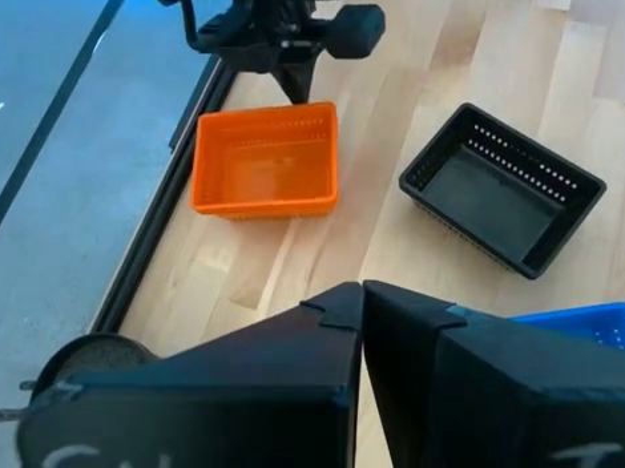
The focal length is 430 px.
Query: Please estimate how far the blue basket at <605, 323> lies from the black basket at <496, 186>. Roughly is fine.
Result: Around 18 centimeters
Query: I'd like to know the width of the black basket at <496, 186>. Roughly is fine.
Result: Around 16 centimeters
Query: Estimate depth: the blue basket at <605, 323>. Roughly is fine.
Result: Around 38 centimeters
